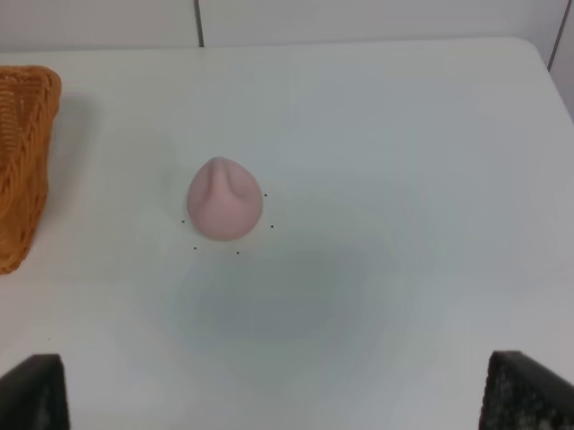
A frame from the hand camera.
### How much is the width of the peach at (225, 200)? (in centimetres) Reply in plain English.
Probably around 6.4 cm.

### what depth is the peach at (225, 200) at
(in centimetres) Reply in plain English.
Approximately 48.2 cm.

